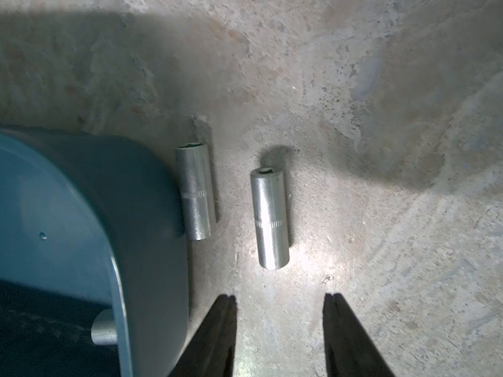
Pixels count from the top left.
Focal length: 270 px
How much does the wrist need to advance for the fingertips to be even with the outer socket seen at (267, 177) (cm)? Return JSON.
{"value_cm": 4.7}
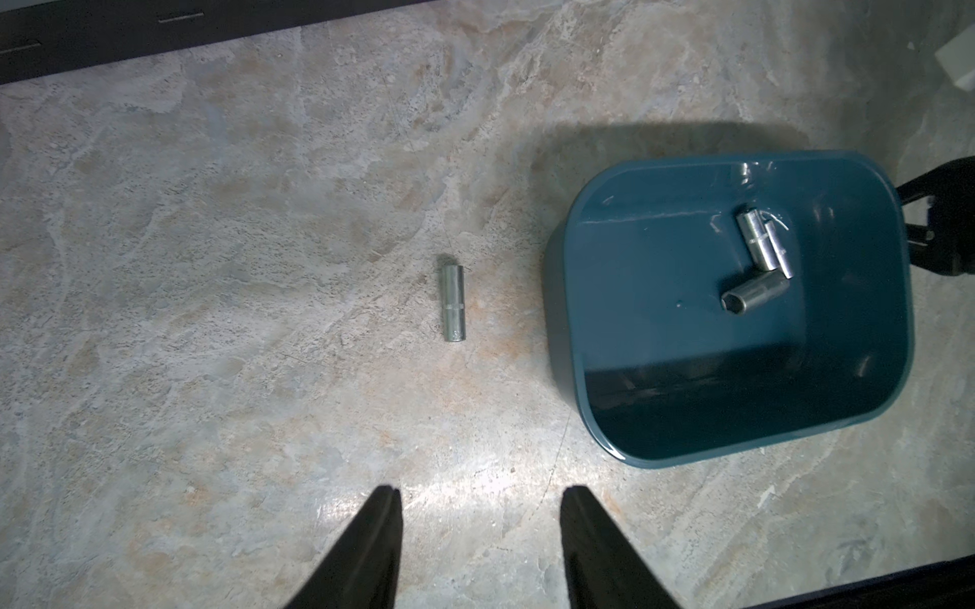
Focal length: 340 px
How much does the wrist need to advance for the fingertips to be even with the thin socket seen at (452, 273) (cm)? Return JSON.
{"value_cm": 14.8}
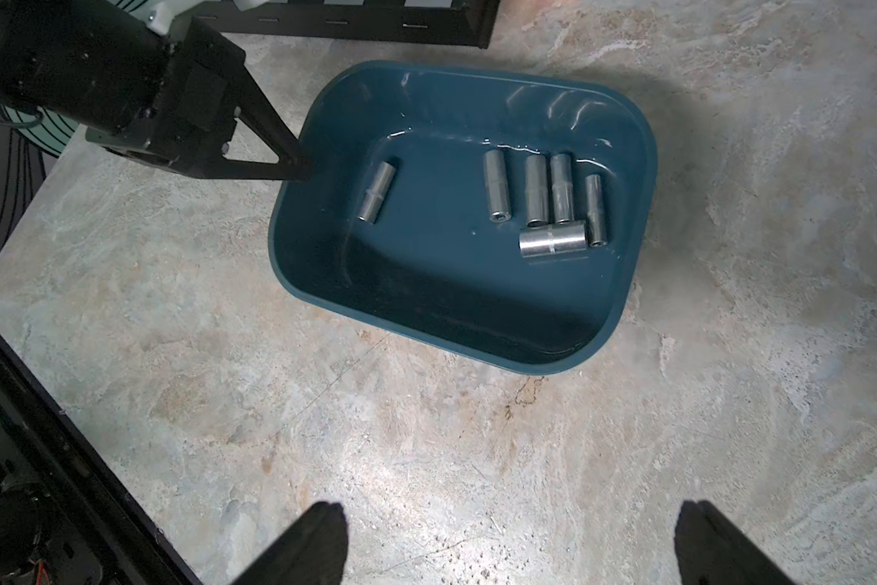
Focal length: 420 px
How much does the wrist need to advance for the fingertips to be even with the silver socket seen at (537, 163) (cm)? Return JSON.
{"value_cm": 24.4}
